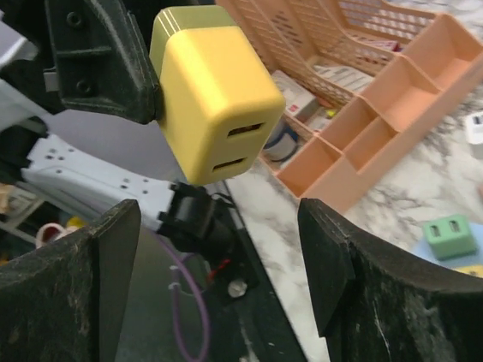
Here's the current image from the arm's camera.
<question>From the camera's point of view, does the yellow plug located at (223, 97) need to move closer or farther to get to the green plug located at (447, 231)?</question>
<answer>farther</answer>
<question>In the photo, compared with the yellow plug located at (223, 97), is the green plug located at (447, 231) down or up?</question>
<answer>down</answer>
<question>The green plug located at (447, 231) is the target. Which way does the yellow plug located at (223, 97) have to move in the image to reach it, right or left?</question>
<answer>right</answer>
